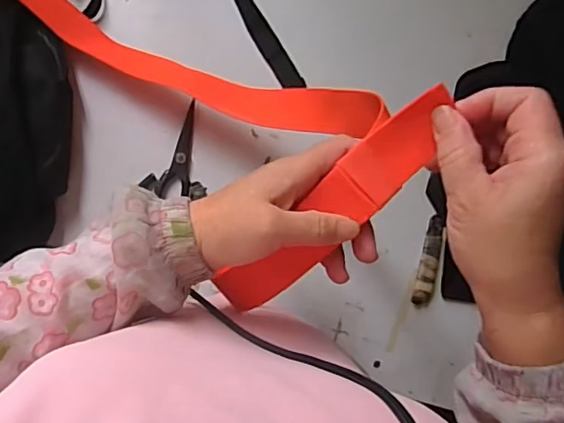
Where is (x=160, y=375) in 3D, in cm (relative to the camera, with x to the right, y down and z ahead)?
(-6.3, 8.4, 25.6)

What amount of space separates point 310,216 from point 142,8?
1.324 ft

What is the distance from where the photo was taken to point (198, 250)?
1.078ft

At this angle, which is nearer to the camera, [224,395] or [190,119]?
[224,395]

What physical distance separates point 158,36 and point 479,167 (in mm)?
422

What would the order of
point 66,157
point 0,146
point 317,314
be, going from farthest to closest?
point 317,314 > point 66,157 > point 0,146

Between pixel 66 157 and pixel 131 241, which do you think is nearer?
pixel 131 241

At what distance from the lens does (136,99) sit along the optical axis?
0.610m

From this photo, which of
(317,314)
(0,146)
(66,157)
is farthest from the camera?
(317,314)

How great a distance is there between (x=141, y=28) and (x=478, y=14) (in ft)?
1.235

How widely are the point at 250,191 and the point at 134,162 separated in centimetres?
32.6

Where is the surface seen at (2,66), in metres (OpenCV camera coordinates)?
(-0.272, -0.140, 0.496)

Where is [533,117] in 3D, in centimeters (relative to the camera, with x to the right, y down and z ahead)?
(13.2, -4.8, 32.0)

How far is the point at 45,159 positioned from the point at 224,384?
0.383 metres

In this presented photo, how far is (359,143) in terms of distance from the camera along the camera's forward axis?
347 millimetres

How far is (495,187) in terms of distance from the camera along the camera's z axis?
0.324 metres

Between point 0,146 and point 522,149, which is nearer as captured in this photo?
point 522,149

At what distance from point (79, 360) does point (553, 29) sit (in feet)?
2.013

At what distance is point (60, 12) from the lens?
557mm

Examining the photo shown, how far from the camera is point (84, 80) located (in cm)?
59.4

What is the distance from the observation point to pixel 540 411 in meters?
0.321

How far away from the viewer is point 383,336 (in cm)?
64.7

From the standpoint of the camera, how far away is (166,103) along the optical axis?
2.015 ft
